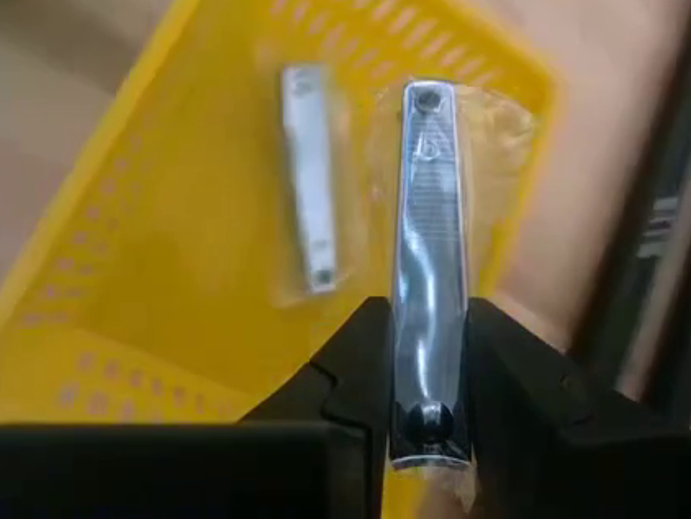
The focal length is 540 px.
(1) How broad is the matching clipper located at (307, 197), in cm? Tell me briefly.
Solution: The span of the matching clipper located at (307, 197) from edge to edge is 1.5 cm.
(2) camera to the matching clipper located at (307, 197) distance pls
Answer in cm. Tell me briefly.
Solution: The estimated depth of the matching clipper located at (307, 197) from the camera is 19.2 cm.
